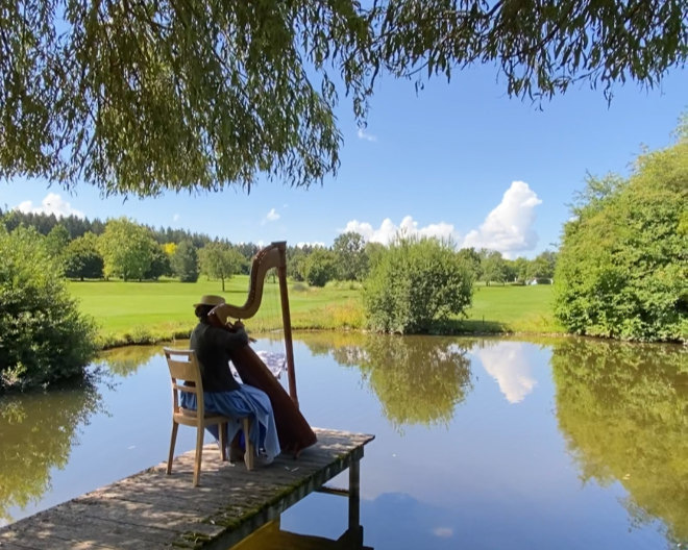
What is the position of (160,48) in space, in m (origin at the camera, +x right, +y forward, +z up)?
(-1.02, 3.04, 1.26)

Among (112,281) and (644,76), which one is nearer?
(644,76)

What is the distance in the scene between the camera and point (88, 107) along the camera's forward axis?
327 centimetres

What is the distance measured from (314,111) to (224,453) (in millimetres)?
2417

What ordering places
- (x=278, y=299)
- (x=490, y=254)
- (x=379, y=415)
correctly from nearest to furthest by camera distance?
(x=278, y=299) → (x=379, y=415) → (x=490, y=254)

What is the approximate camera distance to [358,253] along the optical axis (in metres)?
32.8

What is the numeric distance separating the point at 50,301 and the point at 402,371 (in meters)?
6.49

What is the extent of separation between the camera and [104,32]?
302 centimetres

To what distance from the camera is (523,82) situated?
269 centimetres

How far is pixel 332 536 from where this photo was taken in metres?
4.09

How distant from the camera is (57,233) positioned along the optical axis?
28.2 m

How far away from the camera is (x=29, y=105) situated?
3057 mm

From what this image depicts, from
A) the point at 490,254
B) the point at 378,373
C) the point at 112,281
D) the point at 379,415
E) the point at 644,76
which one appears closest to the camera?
the point at 644,76

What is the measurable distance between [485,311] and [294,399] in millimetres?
19276

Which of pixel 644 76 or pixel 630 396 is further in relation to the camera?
pixel 630 396

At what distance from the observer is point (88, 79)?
10.2 ft

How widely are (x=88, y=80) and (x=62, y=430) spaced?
17.3 feet

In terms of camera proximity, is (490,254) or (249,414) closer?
(249,414)

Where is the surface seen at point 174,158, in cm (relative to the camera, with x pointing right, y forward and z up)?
(-101, 328, 70)

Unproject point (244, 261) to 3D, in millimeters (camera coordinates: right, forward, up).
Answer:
(-792, 4359, 104)

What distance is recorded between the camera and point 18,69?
126 inches

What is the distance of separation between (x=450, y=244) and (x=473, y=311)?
18.4 feet

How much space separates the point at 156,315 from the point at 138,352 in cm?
567
